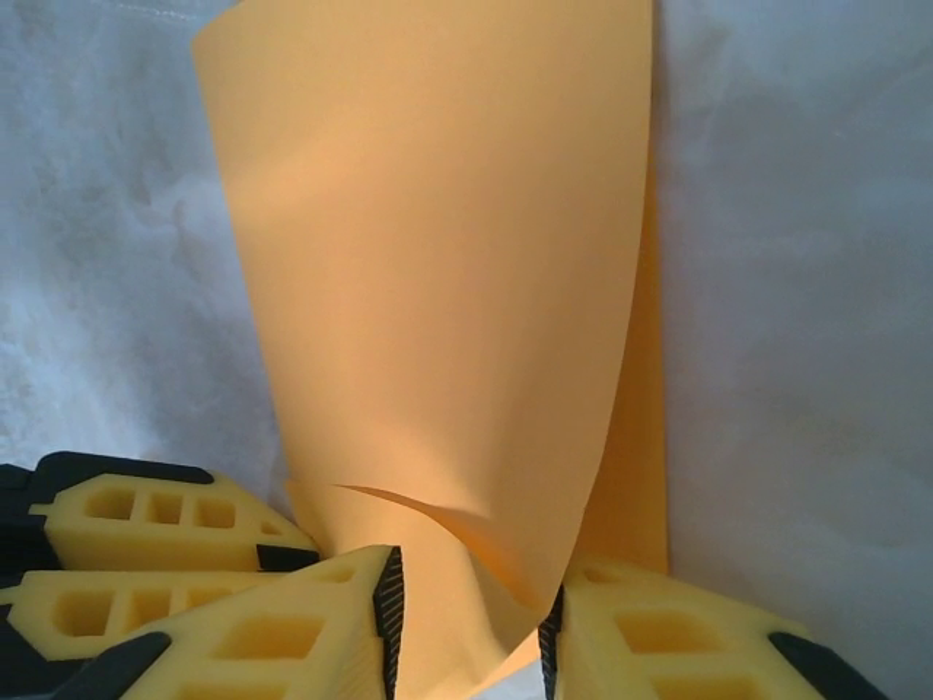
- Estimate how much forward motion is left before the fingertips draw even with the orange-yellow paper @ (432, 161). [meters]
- about 0.033m
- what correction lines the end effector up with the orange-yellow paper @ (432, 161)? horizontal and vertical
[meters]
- left: 0.006m, up: 0.060m
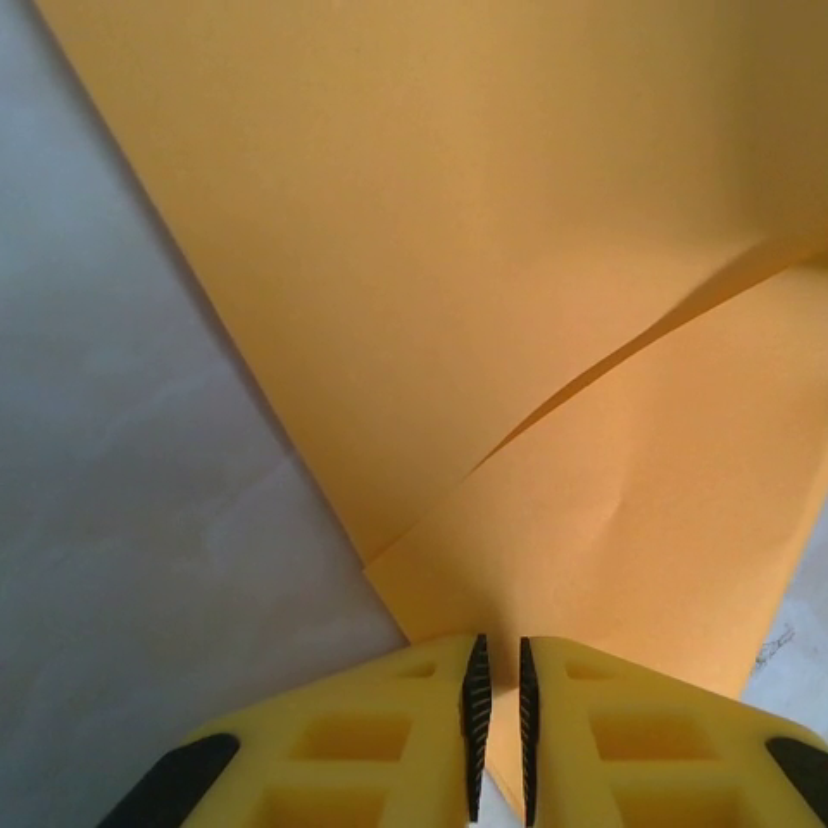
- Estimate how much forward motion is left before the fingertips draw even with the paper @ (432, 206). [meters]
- about 0.009m
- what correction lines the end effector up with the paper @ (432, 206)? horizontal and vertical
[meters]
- left: 0.008m, up: 0.060m
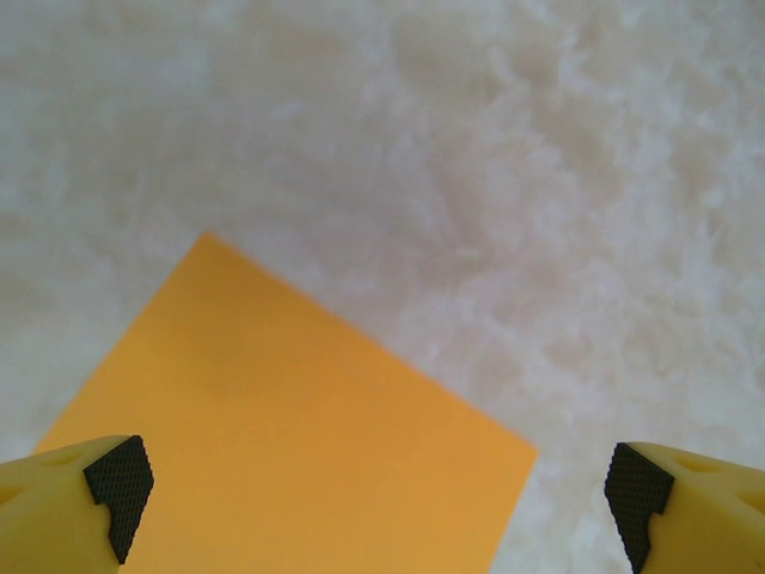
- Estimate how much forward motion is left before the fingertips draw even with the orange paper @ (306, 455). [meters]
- about 0.085m
